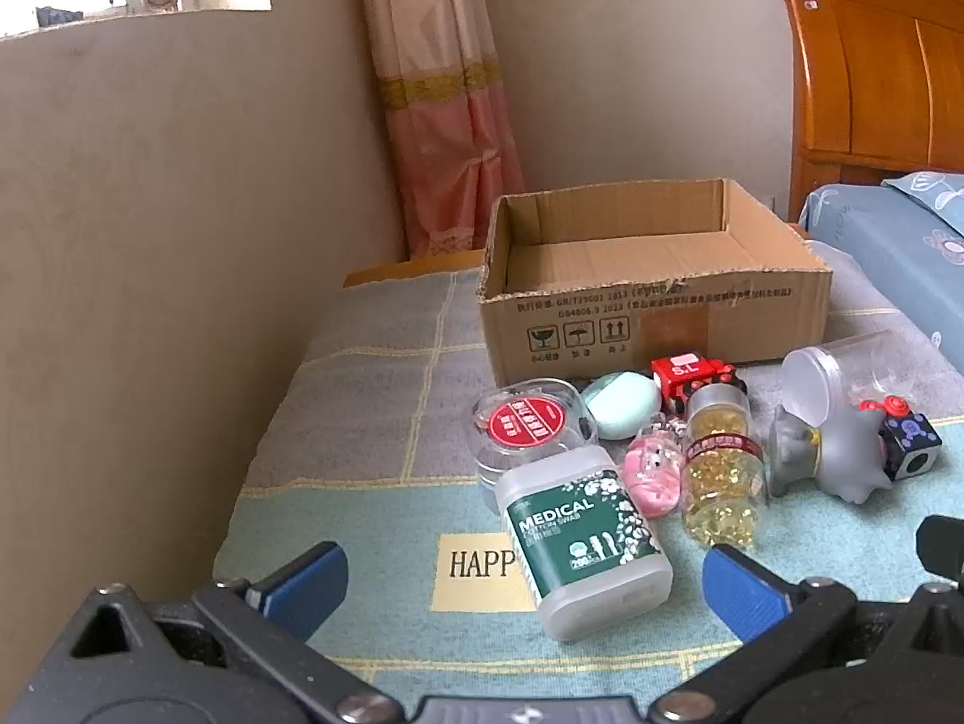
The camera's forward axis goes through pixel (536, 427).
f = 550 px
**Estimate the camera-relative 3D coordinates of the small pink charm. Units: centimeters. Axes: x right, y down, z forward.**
(6.9, 2.7, 29.5)

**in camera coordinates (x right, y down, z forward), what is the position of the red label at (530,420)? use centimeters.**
(0.2, 0.2, 31.3)

